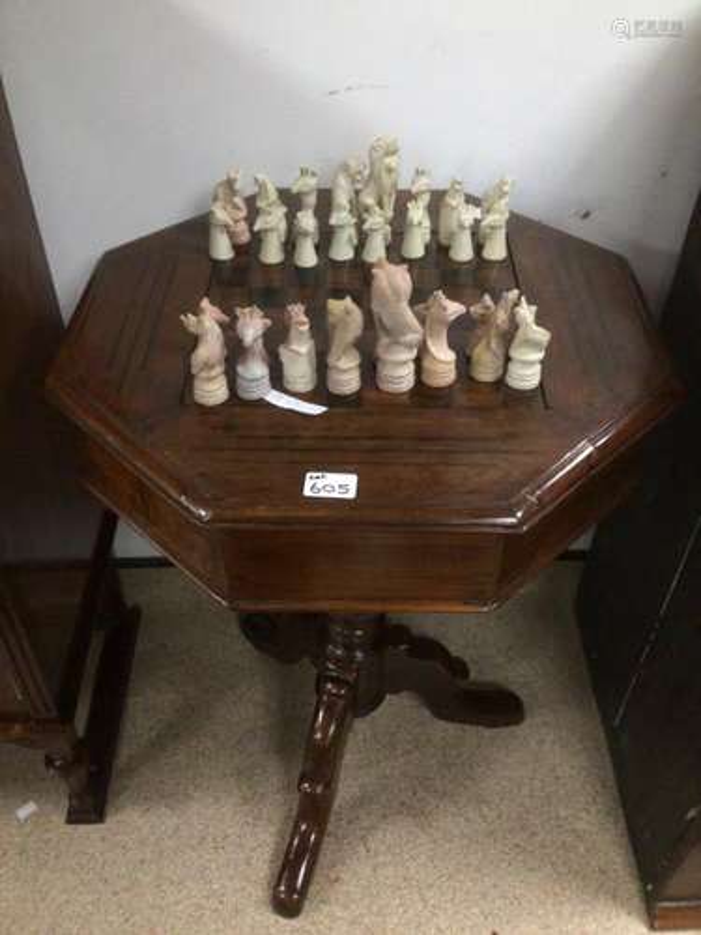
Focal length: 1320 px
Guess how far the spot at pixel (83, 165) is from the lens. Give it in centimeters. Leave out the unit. 145.6
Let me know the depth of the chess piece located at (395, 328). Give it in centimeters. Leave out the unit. 117.9
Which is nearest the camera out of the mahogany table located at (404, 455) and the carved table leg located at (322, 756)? mahogany table
